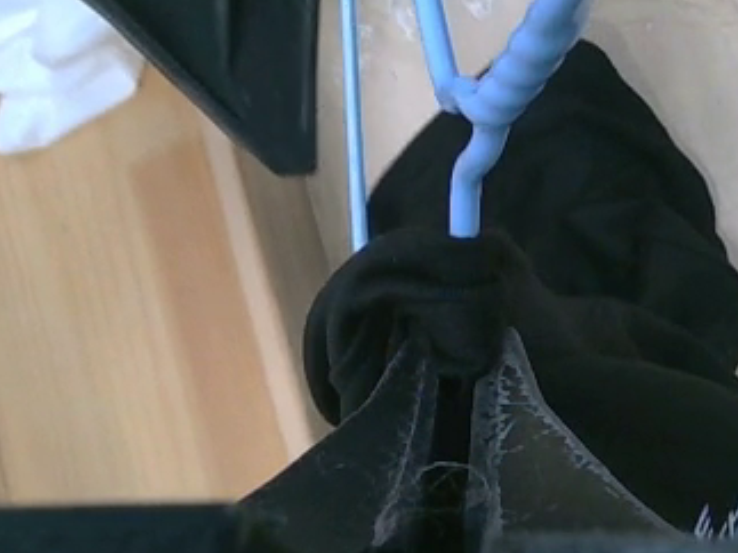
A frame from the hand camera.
spatial distance point [556, 449] to point [263, 421] (inches): 15
spatial distance point [677, 305] to point [428, 263] (inches): 9
spatial distance point [631, 30] to point [257, 421] (inches): 10
estimated depth of point [556, 449] (inches): 4
front-most of point [631, 30], point [257, 421]: point [631, 30]
camera-nearest of point [428, 263] and point [263, 421]: point [428, 263]
point [416, 51] depth estimate (inches): 17
